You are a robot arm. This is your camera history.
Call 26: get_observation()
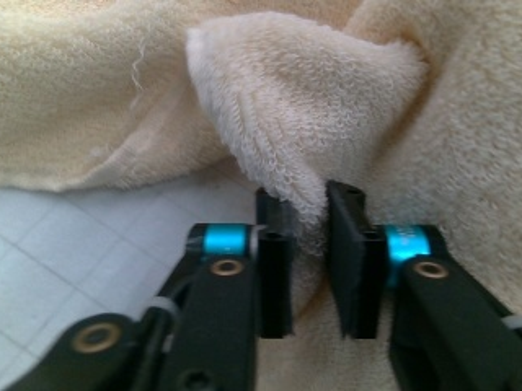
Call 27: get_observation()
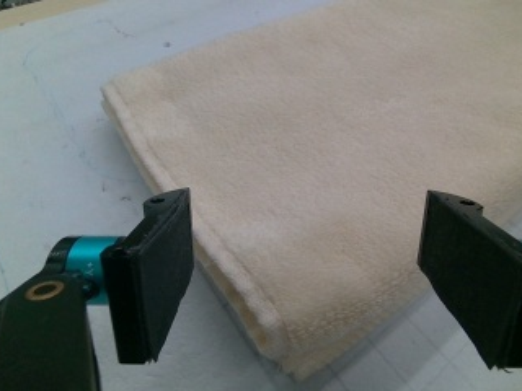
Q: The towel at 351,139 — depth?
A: Its depth is about 173 mm.
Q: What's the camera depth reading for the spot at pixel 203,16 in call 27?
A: That's 294 mm.
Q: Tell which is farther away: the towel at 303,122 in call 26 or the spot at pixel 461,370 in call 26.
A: I'd go with the towel at 303,122 in call 26.
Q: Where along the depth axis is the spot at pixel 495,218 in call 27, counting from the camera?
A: Roughly 154 mm.
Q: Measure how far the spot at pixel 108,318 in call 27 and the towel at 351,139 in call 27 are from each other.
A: About 132 mm.
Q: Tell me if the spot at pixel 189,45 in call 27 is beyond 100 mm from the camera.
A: yes
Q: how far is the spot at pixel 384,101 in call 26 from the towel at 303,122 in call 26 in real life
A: My estimate is 23 mm.
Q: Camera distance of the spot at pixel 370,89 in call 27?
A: Around 198 mm.
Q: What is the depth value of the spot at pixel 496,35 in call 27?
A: Estimated at 233 mm.
